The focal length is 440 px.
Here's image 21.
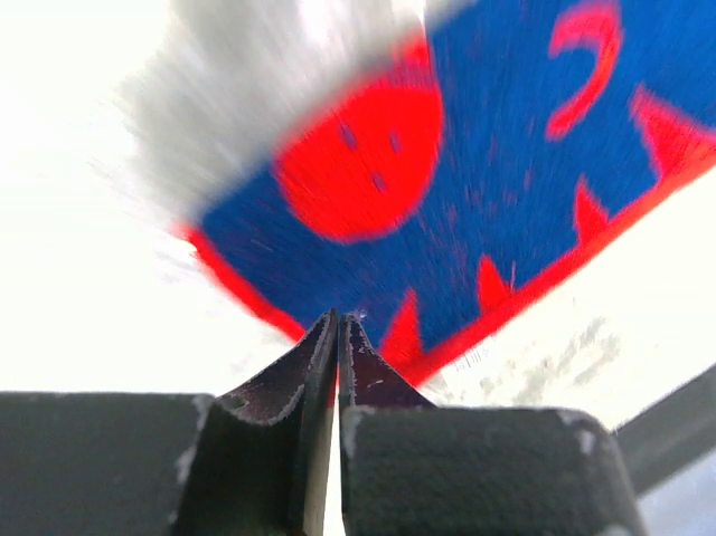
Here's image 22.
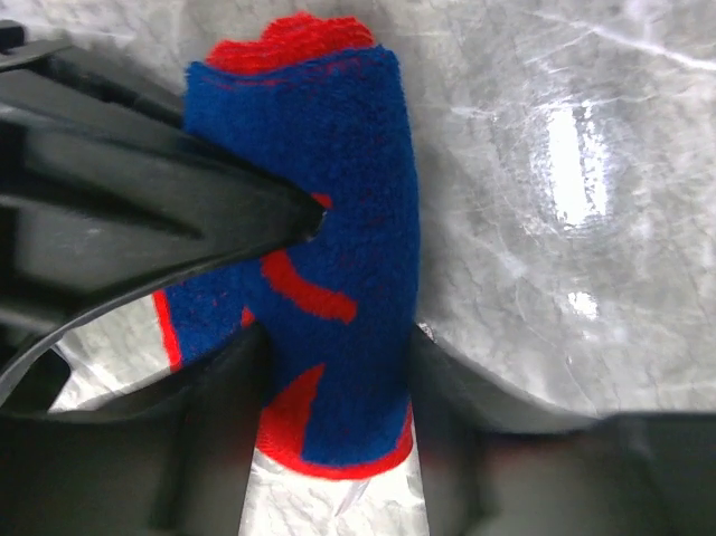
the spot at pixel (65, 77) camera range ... 119 millimeters
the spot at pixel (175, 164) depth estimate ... 108 millimeters
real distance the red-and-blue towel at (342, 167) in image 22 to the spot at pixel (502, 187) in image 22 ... 55 millimeters
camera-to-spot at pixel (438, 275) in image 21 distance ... 188 millimeters
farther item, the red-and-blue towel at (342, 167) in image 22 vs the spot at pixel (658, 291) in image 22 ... The spot at pixel (658, 291) in image 22
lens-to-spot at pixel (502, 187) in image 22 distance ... 138 millimeters
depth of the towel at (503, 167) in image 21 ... 168 millimeters
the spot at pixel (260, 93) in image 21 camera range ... 133 millimeters
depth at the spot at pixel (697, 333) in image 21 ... 274 millimeters
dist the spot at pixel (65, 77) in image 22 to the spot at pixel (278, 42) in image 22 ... 60 millimeters
